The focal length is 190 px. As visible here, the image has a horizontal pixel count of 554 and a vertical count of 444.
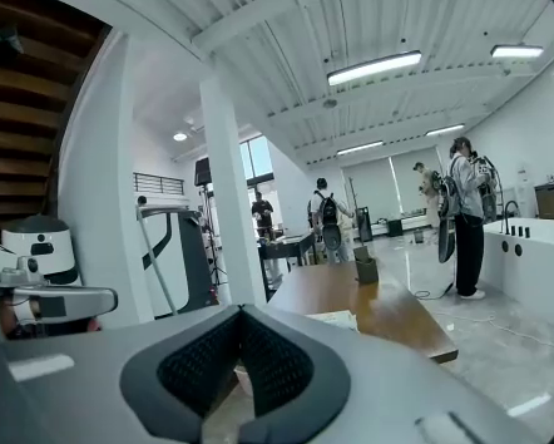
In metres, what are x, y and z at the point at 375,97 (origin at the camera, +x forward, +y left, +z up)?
(2.517, -1.600, 1.892)

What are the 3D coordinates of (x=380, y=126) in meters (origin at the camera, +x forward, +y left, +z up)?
(4.037, -2.528, 2.219)

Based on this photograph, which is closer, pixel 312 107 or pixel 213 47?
pixel 213 47

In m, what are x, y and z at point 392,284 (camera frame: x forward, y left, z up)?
(0.799, -0.530, -0.279)

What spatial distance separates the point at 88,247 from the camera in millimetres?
974

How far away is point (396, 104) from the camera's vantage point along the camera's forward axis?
3.080 metres

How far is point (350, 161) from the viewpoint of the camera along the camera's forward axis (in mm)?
5265

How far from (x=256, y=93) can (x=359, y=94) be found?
1581 millimetres

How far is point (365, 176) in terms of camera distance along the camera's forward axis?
532.5 cm

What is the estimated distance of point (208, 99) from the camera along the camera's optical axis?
155.5 cm

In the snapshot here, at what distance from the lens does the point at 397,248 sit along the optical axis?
13.001 ft

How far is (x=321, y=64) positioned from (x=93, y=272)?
310.0cm

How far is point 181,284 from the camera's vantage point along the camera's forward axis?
133.5 centimetres

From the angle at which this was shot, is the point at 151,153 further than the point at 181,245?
Yes

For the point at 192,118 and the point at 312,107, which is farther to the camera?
the point at 192,118

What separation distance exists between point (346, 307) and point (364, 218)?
510.0 cm

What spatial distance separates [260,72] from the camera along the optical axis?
1.976 m

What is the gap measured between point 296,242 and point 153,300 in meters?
1.405

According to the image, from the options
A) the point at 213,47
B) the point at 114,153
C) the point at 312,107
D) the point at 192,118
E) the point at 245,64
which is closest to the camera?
the point at 114,153

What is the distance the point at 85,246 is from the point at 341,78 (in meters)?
2.996

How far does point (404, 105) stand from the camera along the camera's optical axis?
10.289ft

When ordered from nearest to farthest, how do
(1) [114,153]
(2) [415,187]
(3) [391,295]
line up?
1. (3) [391,295]
2. (1) [114,153]
3. (2) [415,187]

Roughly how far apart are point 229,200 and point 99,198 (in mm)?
974
